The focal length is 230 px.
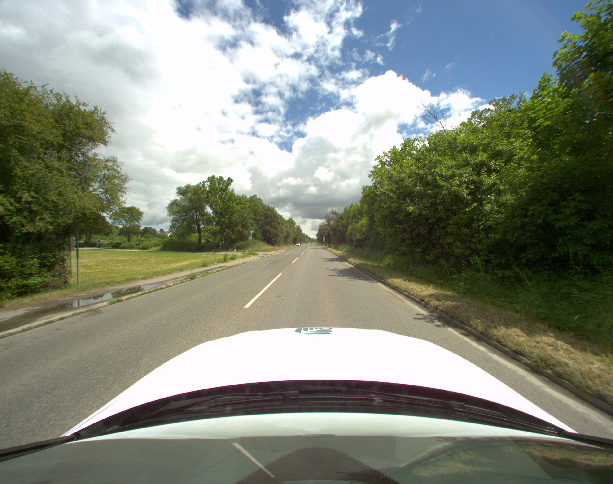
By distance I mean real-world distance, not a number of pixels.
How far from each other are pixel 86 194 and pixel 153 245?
60645 mm

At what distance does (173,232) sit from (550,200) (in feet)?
182

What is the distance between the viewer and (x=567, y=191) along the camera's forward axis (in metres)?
6.12

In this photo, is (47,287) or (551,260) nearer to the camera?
(551,260)

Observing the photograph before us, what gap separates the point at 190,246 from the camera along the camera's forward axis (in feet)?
161

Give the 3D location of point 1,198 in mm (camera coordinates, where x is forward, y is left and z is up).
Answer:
(6512, 8785, 1168)

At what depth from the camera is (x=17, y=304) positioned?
6.63 metres

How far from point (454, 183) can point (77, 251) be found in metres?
15.1

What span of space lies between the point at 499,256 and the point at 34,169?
1484 cm

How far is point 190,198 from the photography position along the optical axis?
46987 mm

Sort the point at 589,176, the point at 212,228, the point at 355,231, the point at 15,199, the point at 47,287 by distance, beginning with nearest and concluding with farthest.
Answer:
the point at 589,176
the point at 15,199
the point at 47,287
the point at 355,231
the point at 212,228

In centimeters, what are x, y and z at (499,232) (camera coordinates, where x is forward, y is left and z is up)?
(735, -605, 25)

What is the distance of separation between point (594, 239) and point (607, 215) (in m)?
0.59

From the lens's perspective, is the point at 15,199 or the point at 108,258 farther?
the point at 108,258

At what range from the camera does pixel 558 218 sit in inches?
220

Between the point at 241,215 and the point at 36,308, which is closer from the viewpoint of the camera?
the point at 36,308

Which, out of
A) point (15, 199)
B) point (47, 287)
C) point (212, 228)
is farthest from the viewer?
point (212, 228)

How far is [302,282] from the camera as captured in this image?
348 inches

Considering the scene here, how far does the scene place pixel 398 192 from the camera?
10.5 meters

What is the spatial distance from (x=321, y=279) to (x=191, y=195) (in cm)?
4672

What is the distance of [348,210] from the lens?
4766 centimetres

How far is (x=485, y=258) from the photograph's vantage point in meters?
8.44

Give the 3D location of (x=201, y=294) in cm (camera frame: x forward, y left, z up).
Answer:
(728, 347, -169)
